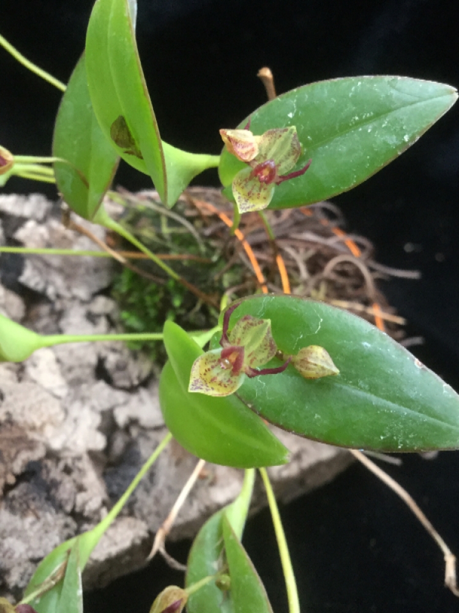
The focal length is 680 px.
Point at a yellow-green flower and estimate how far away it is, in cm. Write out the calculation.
Pixel: (235, 357)
Edge pixels: (189, 390), (270, 328)
Size in the image = √((270 − 189)² + (390 − 328)²) = 102 px
True size ≈ 1.5 cm
Distance = focal length × true size / size in the image = 680 × 1.5 / 102 = 10.0 cm
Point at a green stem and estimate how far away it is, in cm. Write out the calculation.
Pixel: (128, 492)
Edge pixels: (80, 563), (169, 432)
Size in the image = √((169 − 80)² + (563 − 432)²) = 158 px
True size ≈ 3.1 cm
Distance = focal length × true size / size in the image = 680 × 3.1 / 158 = 13.3 cm
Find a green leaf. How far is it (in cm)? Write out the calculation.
Pixel: (82, 149)
Edge pixels: (82, 56), (88, 218)
Size in the image = √((88 − 82)² + (218 − 56)²) = 162 px
True size ≈ 3.0 cm
Distance = focal length × true size / size in the image = 680 × 3.0 / 162 = 12.6 cm
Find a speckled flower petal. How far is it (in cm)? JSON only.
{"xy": [214, 375], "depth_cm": 10.2}
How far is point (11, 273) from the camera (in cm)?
15.5
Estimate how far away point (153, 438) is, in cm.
15.5
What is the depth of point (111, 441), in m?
0.150
